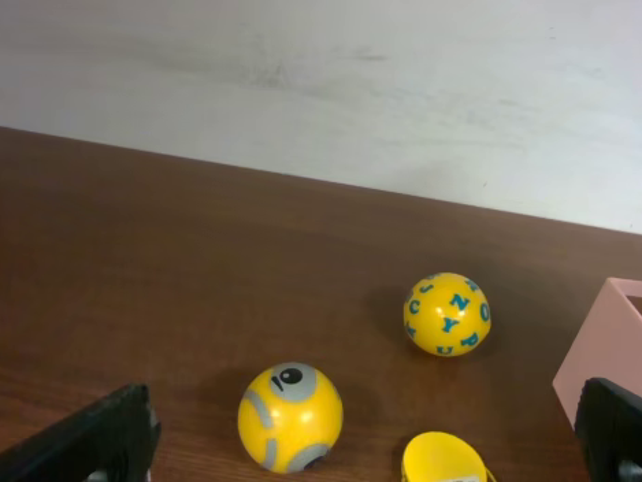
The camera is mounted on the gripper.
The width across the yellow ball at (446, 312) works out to 6.4 cm.
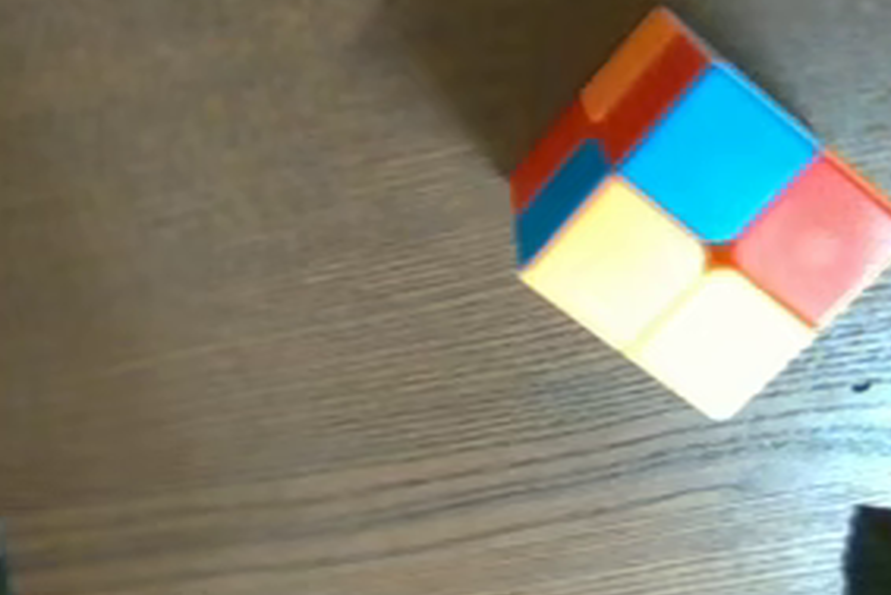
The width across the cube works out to 6.2 cm.
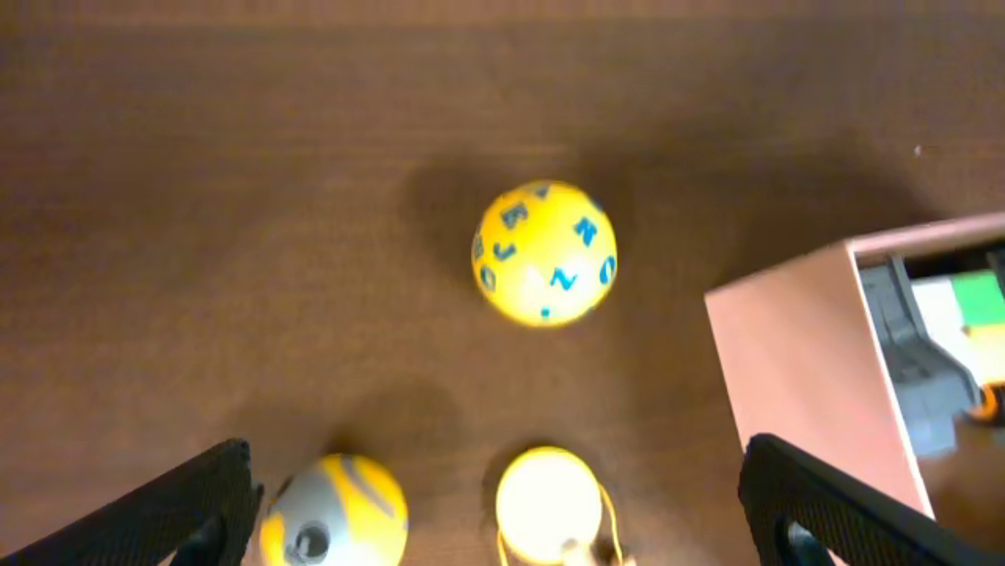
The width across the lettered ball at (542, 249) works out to 6.5 cm.
